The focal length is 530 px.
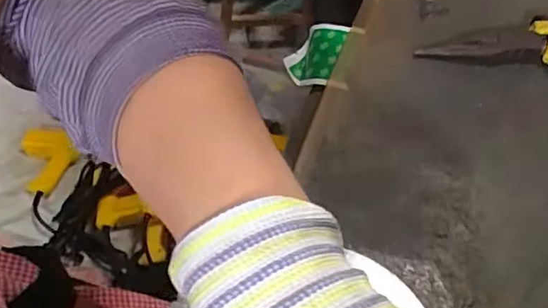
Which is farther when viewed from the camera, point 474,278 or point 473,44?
point 473,44

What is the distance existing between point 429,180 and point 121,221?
86.9cm

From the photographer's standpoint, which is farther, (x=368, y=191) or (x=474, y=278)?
(x=368, y=191)

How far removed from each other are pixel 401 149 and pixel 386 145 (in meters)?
0.010

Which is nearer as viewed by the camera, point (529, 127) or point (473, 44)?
point (529, 127)

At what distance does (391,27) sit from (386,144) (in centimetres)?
10.4

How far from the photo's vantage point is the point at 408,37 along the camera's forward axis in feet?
1.216

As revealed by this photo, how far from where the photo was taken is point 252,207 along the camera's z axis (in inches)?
6.27

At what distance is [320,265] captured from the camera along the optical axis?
15.6cm

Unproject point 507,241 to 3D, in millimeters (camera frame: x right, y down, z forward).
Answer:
(129, 48, 283)

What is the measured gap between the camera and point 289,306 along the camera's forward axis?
0.142 meters

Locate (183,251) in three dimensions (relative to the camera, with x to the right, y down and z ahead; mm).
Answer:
(-25, 28, 160)

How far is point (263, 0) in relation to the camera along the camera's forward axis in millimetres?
1709

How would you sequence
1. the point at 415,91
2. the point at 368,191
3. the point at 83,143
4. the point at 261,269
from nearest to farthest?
the point at 261,269 → the point at 83,143 → the point at 368,191 → the point at 415,91

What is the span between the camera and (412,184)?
1.000 feet

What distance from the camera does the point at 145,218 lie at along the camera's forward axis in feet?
3.465

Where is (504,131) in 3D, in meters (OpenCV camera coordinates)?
(0.150, -0.014, 0.330)

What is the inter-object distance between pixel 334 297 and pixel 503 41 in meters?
0.289

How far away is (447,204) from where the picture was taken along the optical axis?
29.3 centimetres

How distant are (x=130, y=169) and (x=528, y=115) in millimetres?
256

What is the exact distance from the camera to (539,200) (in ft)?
0.982

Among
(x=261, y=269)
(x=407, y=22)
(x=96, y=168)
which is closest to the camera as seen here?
(x=261, y=269)

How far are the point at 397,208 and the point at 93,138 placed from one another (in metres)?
0.163
